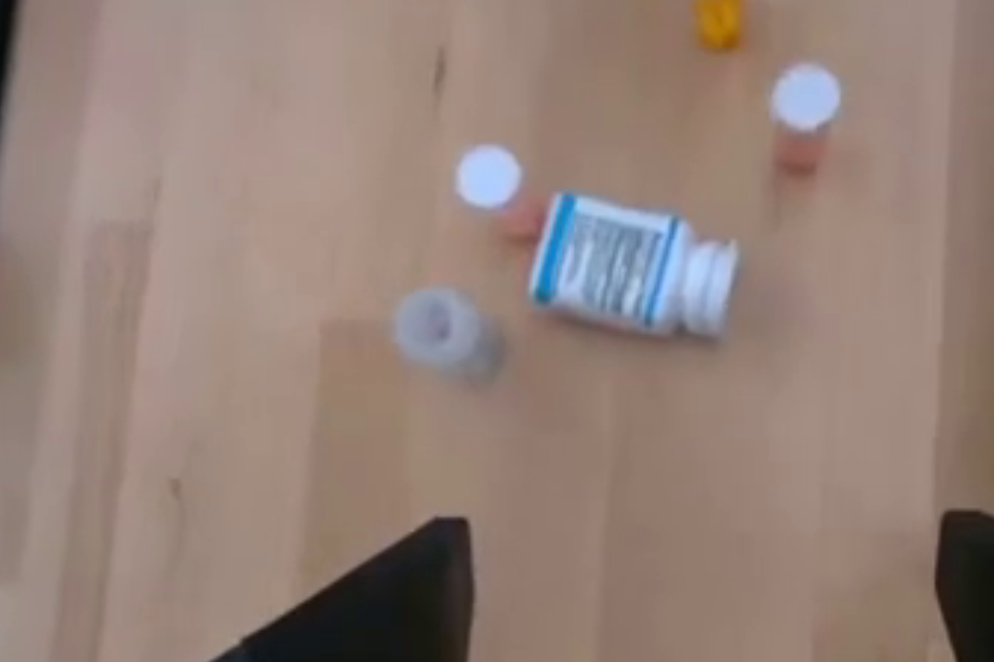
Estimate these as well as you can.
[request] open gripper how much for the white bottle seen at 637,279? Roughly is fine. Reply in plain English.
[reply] 49 mm, roughly.
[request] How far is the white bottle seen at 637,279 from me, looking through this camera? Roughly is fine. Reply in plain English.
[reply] It's roughly 395 mm from the lens.
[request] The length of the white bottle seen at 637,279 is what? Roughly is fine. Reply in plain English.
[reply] 81 mm, roughly.
